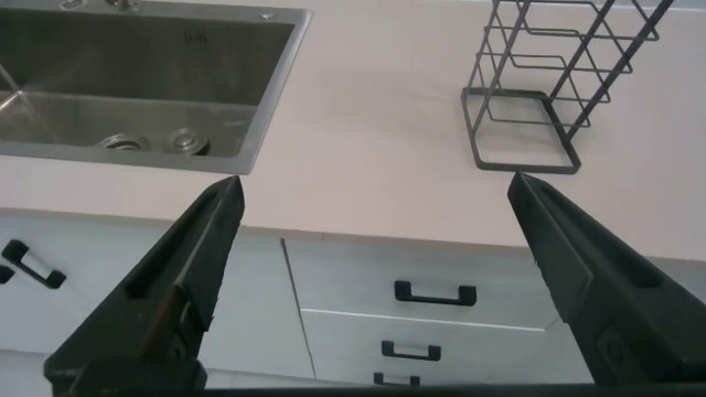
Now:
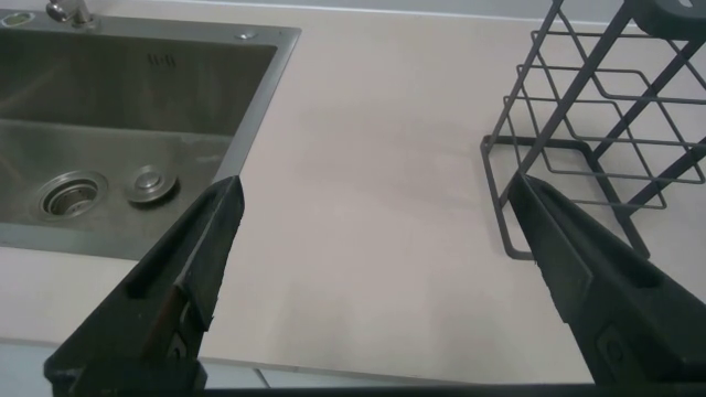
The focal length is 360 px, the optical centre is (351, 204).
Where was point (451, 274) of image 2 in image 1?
[435, 177]
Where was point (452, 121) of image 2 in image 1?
[438, 79]
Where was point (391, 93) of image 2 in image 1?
[389, 59]
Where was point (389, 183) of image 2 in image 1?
[388, 121]
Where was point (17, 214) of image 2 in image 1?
hidden
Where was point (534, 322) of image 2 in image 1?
[494, 206]
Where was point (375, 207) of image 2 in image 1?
[378, 136]
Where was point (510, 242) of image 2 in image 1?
[479, 157]
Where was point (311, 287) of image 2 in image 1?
[332, 185]
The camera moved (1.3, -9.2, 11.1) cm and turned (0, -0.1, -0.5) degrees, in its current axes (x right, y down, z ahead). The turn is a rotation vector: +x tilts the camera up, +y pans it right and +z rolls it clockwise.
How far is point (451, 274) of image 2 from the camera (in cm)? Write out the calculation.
Match in image 1: (435, 177)
Lens distortion: small
With the camera's turn undone = (435, 177) rotated by (0, 0.1, 0.5) degrees = (436, 178)
Shift in y = 178 - 274 = -96 px
Pixels from centre = 178 - 204 = -26 px
Depth = (focal length * move down - pixels from centre * move ahead) / shift = (360 * (-9.2) - (-26) * 11.1) / (-96) = (-3312 - (-288.6)) / (-96) = -3023.4 / (-96) = 31.5 cm
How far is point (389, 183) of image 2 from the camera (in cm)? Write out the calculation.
Match in image 1: (388, 121)
Lens distortion: small
With the camera's turn undone = (388, 121) rotated by (0, 0.1, 0.5) degrees = (389, 121)
Shift in y = 121 - 183 = -62 px
Pixels from centre = 121 - 204 = -83 px
Depth = (focal length * move down - pixels from centre * move ahead) / shift = (360 * (-9.2) - (-83) * 11.1) / (-62) = (-3312 - (-921.3)) / (-62) = -2390.7 / (-62) = 38.6 cm
